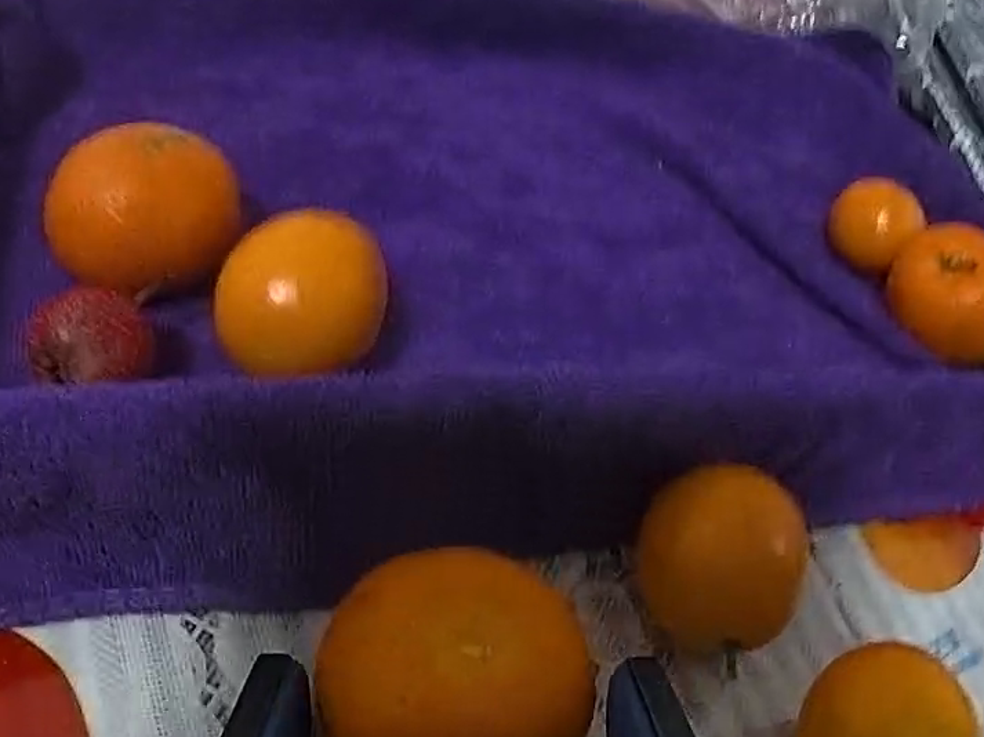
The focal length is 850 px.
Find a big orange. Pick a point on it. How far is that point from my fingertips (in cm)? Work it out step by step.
Where the fingertips would meet: at (457, 683), depth ≈ 13.1 cm
Big orange: at (456, 686), depth ≈ 10.5 cm
Ahead = object depth - fingertip depth = 10.5 - 13.1 = -2.6 cm
Right of the fingertips ≈ 0.0 cm
Down from the fingertips ≈ -0.6 cm
Total distance = sqrt(ahead^2 + right^2 + down^2) = sqrt((-2.6)^2 + 0.0^2 + (-0.6)^2) = 2.7 cm
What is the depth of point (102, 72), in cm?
22.5
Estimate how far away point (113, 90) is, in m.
0.224
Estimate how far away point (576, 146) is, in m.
0.254
